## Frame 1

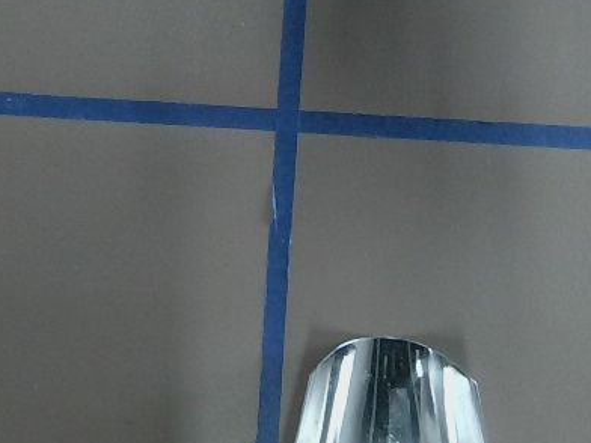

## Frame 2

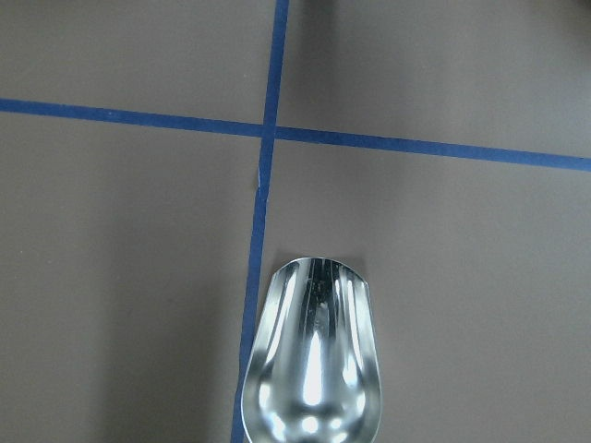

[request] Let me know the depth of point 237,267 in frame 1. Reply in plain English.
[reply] Along the camera's viewing axis, point 237,267 in frame 1 is 310 mm out.
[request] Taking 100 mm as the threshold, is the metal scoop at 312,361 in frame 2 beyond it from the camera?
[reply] Yes.
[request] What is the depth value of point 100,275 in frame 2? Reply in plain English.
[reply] The camera sees point 100,275 in frame 2 at a depth of 331 mm.
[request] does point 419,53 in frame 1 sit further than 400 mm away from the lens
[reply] No.
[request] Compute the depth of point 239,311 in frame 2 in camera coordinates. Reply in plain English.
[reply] The distance from the camera to point 239,311 in frame 2 comes out to 333 mm.
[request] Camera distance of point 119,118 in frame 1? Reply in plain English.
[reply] Point 119,118 in frame 1 appears at a camera distance of 309 mm.
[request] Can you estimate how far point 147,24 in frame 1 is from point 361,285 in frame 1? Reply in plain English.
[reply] A string stretched from point 361,285 in frame 1 to point 147,24 in frame 1 would measure 149 mm.
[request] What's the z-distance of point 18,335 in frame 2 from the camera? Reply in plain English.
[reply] The distance from the camera to point 18,335 in frame 2 comes out to 331 mm.
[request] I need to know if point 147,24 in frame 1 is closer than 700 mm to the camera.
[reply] Yes.
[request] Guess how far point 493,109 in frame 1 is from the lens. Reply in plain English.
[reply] The distance from the camera to point 493,109 in frame 1 comes out to 314 mm.
